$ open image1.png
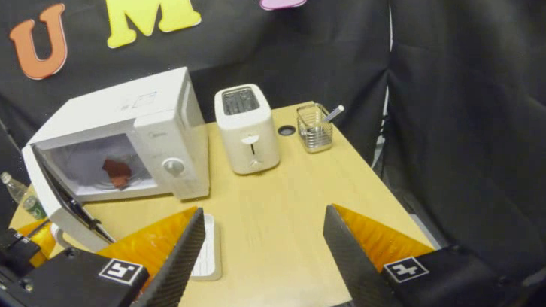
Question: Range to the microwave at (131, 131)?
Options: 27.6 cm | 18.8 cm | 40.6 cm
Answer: 40.6 cm

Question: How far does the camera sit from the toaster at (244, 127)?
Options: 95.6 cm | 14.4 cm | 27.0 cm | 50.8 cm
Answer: 50.8 cm

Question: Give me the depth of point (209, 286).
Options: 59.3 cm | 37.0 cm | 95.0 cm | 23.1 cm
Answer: 37.0 cm

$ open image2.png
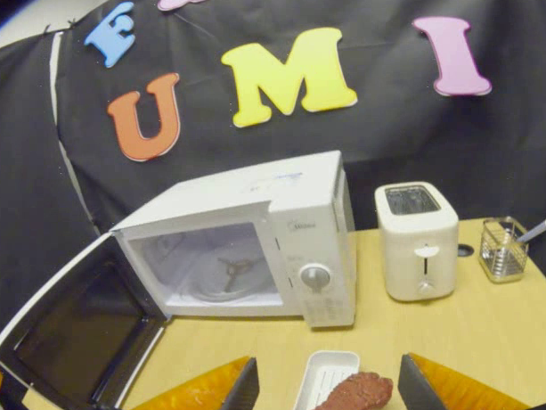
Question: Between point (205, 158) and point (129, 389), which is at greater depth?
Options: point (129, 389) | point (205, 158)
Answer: point (205, 158)

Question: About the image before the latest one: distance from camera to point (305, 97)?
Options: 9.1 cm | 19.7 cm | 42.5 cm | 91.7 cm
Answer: 91.7 cm

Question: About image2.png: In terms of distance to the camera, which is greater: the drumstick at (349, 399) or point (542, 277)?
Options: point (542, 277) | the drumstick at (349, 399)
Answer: point (542, 277)

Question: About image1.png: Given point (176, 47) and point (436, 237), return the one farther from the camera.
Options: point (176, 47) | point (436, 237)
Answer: point (436, 237)

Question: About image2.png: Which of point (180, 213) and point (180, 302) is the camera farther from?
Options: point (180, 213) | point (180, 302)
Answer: point (180, 302)

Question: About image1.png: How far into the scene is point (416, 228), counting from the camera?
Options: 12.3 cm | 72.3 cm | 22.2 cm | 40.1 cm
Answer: 40.1 cm

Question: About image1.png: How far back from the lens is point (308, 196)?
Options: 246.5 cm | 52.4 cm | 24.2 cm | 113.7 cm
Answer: 52.4 cm

